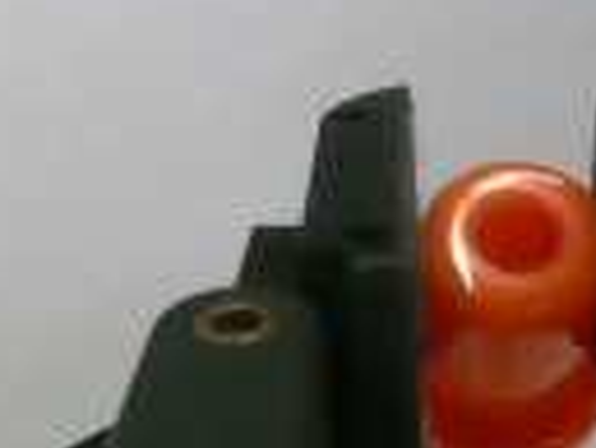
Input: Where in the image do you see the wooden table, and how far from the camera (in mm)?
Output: There isn't a wooden table in this view.
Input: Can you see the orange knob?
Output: Yes
